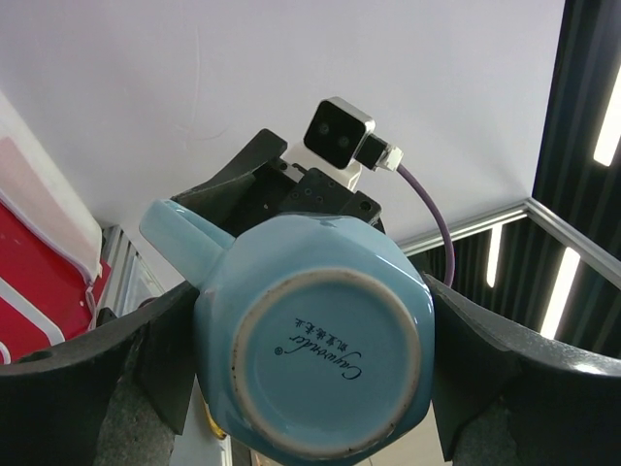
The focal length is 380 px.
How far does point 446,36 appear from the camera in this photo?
0.67 meters

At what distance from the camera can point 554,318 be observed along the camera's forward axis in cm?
272.0

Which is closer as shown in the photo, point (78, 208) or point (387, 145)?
point (387, 145)

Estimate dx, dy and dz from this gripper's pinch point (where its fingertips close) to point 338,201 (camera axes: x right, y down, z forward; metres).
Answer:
(0.017, -0.042, 0.116)

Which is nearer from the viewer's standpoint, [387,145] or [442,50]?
[387,145]

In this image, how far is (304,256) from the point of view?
3.72 inches

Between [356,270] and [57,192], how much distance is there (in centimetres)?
61.0

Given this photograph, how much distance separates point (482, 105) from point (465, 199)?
0.23 metres

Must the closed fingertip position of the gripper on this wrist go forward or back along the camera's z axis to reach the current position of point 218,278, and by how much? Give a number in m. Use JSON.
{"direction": "back", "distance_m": 0.045}

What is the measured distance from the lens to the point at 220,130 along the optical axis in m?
0.67

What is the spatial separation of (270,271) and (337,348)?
0.082ft

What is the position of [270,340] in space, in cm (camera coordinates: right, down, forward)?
(-1.1, 2.5, 9.1)

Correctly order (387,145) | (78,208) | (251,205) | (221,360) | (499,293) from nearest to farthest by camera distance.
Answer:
(221,360)
(251,205)
(387,145)
(78,208)
(499,293)

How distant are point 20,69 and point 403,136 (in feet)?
2.11

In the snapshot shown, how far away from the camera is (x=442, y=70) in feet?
2.30

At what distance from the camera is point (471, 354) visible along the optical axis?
0.09 metres

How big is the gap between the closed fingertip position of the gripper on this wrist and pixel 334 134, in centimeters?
16.3

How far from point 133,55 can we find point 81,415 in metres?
0.63

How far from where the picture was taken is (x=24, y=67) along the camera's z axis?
1.792 feet

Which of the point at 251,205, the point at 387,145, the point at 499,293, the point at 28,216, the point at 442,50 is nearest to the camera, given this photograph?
the point at 251,205

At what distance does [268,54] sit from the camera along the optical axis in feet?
2.02

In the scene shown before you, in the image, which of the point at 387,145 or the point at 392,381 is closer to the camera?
the point at 392,381

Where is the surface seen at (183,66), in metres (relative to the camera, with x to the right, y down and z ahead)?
(-0.209, -0.265, 0.595)

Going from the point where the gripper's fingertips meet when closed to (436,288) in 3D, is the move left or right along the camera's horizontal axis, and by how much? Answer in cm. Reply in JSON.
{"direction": "right", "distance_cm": 4.0}

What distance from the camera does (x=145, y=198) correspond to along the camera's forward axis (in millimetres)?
713

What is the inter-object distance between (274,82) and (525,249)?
9.275 feet

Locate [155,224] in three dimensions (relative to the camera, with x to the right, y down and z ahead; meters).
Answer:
(-0.059, -0.004, 0.138)
